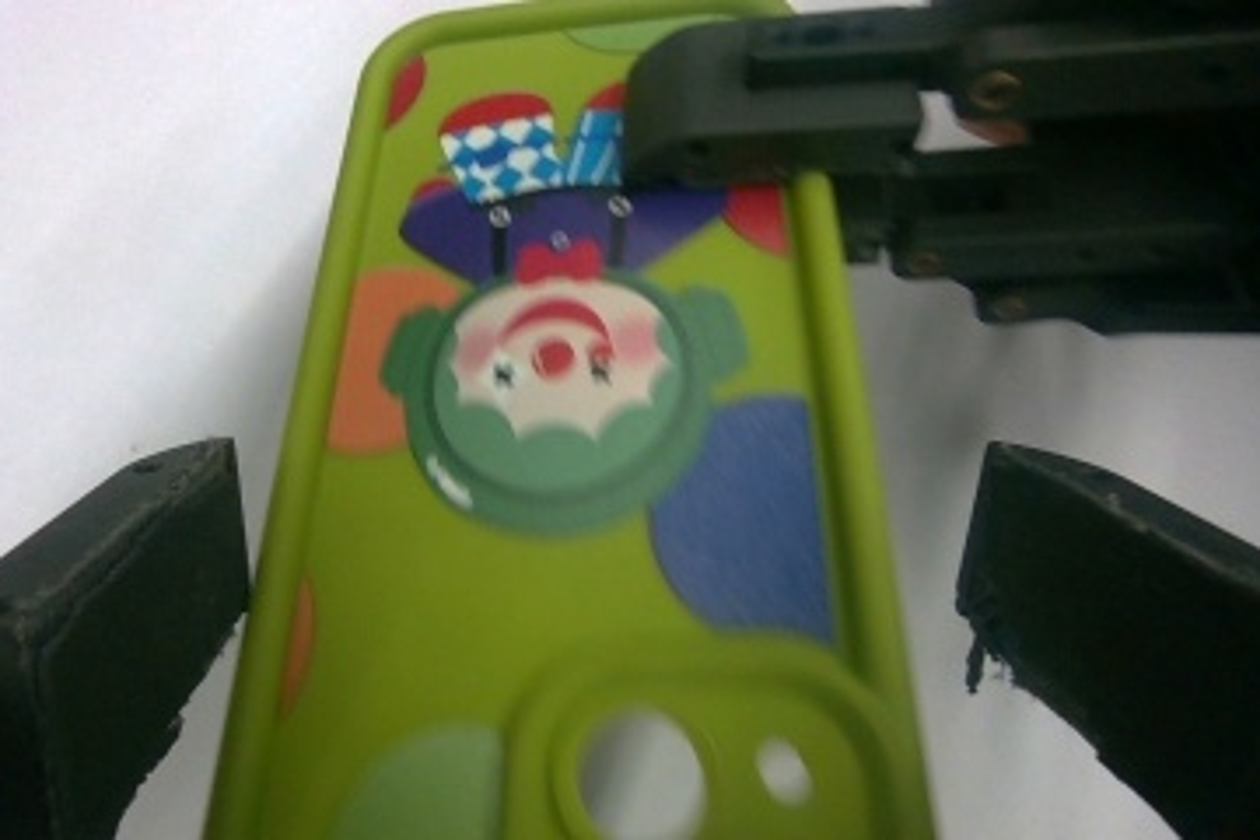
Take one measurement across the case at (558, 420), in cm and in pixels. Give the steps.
Actual size ~ 8.0 cm
Edge pixels: (288, 420), (869, 420)
Apparent size = 869 - 288 = 581 px
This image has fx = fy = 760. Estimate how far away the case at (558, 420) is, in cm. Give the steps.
Depth = focal length * actual size / apparent size = 760 * 8.0 / 581 = 10.5 cm
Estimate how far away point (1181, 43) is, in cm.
9.7
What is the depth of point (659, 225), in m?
0.12
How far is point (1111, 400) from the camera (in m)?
0.20
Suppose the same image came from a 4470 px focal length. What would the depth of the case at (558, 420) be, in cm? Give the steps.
Depth = focal length * actual size / apparent size = 4470 * 8.0 / 581 = 61.5 cm
